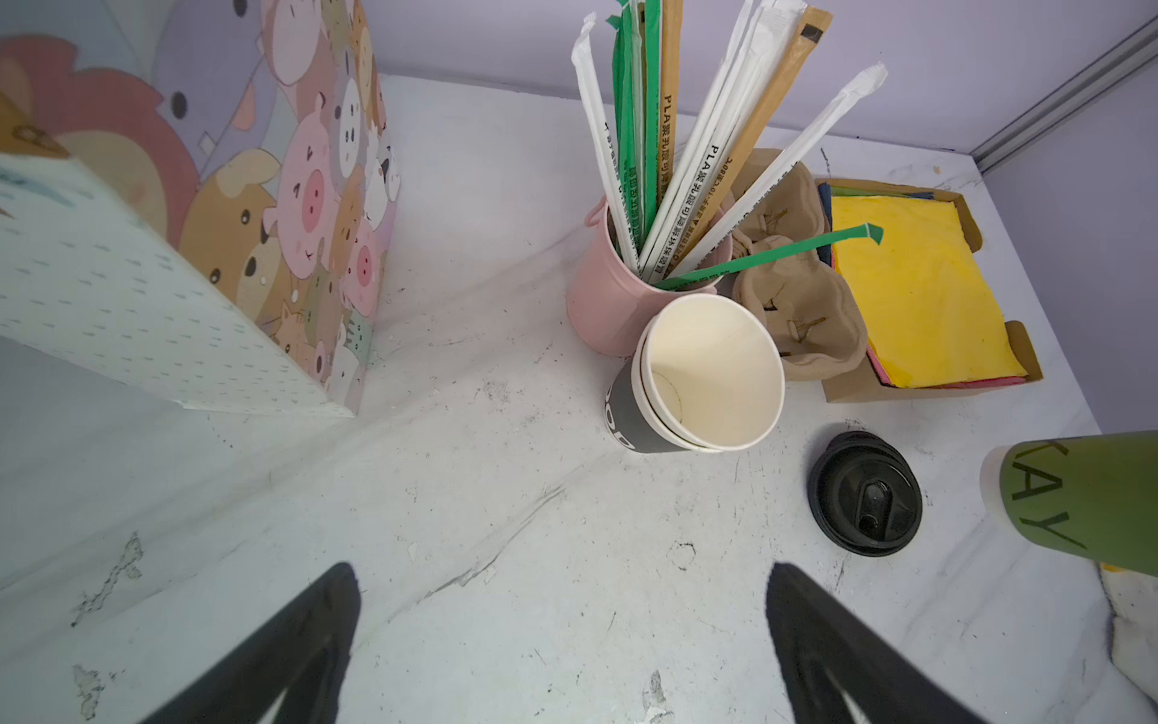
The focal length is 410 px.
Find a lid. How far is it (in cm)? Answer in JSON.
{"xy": [862, 484], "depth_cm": 34.1}
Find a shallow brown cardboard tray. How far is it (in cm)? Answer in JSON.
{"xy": [854, 385], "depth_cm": 37.1}
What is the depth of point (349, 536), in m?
0.277
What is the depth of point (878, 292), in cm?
39.6
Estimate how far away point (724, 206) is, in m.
0.295
